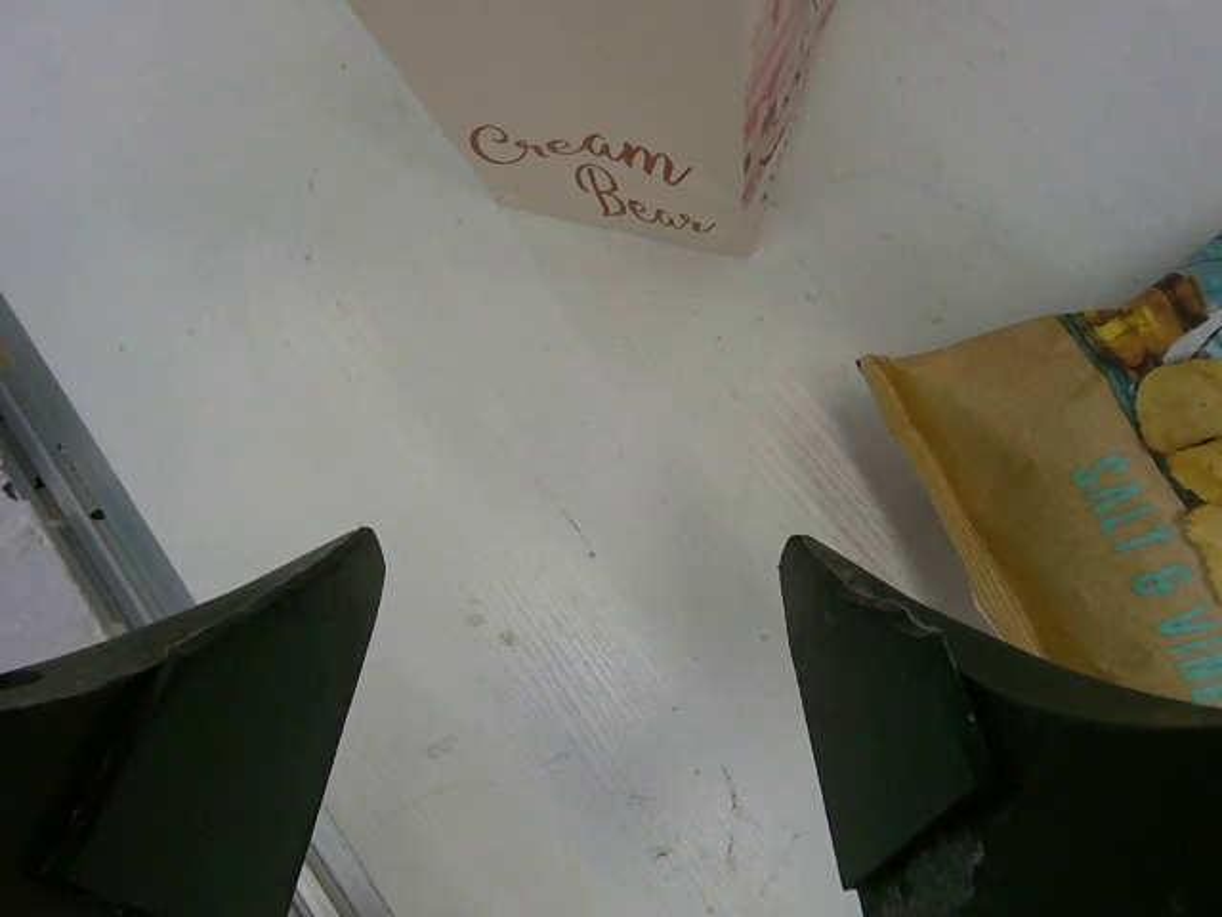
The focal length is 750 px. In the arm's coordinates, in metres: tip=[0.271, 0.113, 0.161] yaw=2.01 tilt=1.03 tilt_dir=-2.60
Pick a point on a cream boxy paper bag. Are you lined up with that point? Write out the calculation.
Cream boxy paper bag: at (634, 115)
Where the gripper would land, going straight down: (657, 561)
Gap right in the picture ≈ 0.005 m (measured in the arm's xy plane; from this camera angle, the point appears left of the landing spot)
Gap up in the picture ≈ 0.125 m
Picture right, in the arm's axes = (cos(yaw), sin(yaw)) = (cos(2.01), sin(2.01)) = (-0.425, 0.905)
Picture up, in the arm's axes = (-sin(yaw), cos(yaw)) = (-0.905, -0.425)
Move = gap right × picture right + gap up × picture up = 0.005 × (-0.425, 0.905) + 0.125 × (-0.905, -0.425) = (-0.115, -0.049) m
Goal = tip + move = (0.271, 0.113) + (-0.115, -0.049) = (0.156, 0.064) m
Length of the move = √((-0.115)² + (-0.049)²) = 0.125 m
Lined up (within 0.02 m)? 0.125 ≥ 0.02, so no
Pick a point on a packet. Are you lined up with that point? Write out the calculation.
Packet: at (1062, 438)
Where the gripper would land, going straight down: (657, 561)
Gap right in the picture ≈ 0.122 m
Gap up in the picture ≈ 0.033 m
Picture right, in the arm's axes = (cos(yaw), sin(yaw)) = (cos(2.01), sin(2.01)) = (-0.425, 0.905)
Picture up, in the arm's axes = (-sin(yaw), cos(yaw)) = (-0.905, -0.425)
Move = gap right × picture right + gap up × picture up = 0.122 × (-0.425, 0.905) + 0.033 × (-0.905, -0.425) = (-0.082, 0.096) m
Goal = tip + move = (0.271, 0.113) + (-0.082, 0.096) = (0.189, 0.209) m
Length of the move = √((-0.082)² + 0.096²) = 0.126 m
Lined up (within 0.02 m)? 0.126 ≥ 0.02, so no
